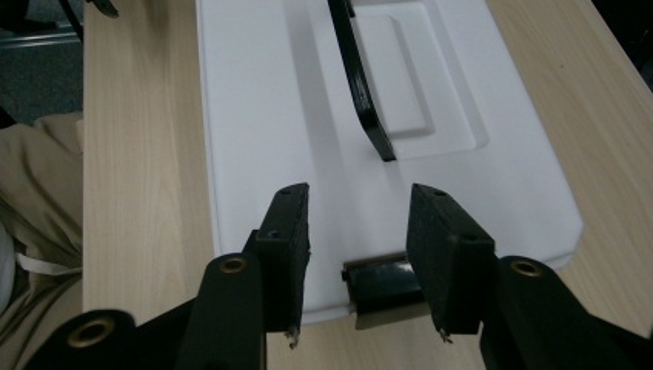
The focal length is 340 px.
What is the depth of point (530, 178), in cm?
16.5
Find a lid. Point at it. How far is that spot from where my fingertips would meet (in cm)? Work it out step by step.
Where the fingertips would meet: pixel (352, 210), depth ≈ 11.2 cm
Lid: pixel (270, 139), depth ≈ 16.4 cm
Ahead = object depth − fingertip depth = 16.4 − 11.2 = 5.2 cm
Right of the fingertips ≈ -3.6 cm
Down from the fingertips ≈ -3.1 cm
Total distance = √(ahead² + right² + down²) = √(5.2² + (-3.6)² + (-3.1)²) = 7.0 cm
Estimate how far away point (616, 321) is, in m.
0.288
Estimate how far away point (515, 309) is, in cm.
6.0
